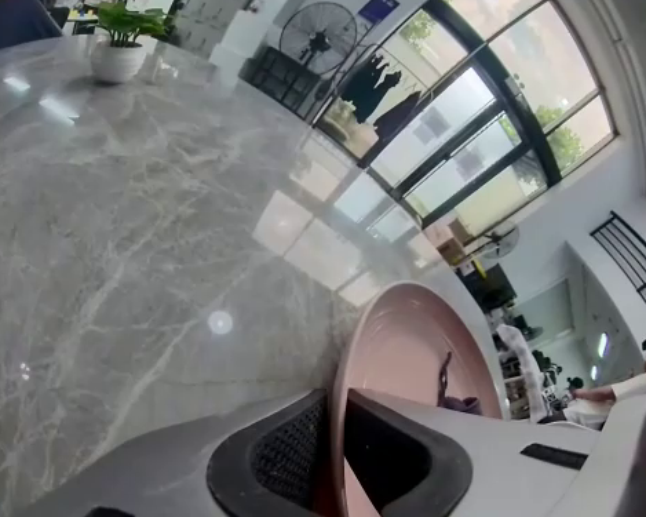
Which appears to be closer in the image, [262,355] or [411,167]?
[262,355]

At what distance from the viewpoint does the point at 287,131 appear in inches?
11.62

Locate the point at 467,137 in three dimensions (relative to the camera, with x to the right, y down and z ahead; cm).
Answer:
(218.1, -194.2, 265.7)

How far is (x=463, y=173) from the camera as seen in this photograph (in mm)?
3005

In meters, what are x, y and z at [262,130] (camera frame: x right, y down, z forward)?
(-0.077, -0.165, 0.246)

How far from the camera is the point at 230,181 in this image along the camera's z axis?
0.157 metres

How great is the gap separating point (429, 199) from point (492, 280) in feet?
6.077

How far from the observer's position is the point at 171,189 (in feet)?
0.389

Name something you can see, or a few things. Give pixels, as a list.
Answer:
- plant (117,40)

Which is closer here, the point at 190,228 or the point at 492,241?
the point at 190,228

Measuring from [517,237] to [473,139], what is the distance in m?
1.804

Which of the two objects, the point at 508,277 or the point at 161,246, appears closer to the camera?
the point at 161,246

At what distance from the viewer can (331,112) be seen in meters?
2.931

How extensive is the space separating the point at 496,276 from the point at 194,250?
4.357 meters

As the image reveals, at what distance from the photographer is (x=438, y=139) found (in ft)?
9.238

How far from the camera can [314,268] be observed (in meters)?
0.162

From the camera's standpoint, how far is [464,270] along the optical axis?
10.261ft

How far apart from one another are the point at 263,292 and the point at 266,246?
0.118 ft
